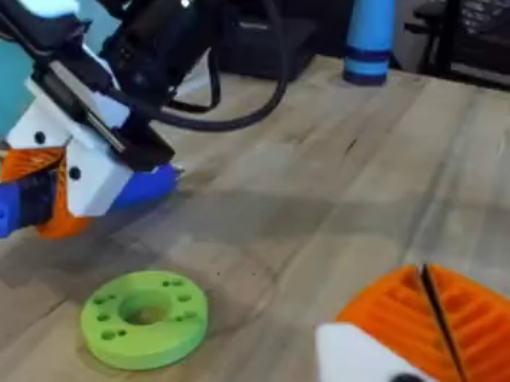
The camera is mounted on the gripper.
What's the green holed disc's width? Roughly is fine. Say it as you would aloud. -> Eighty-nine millimetres
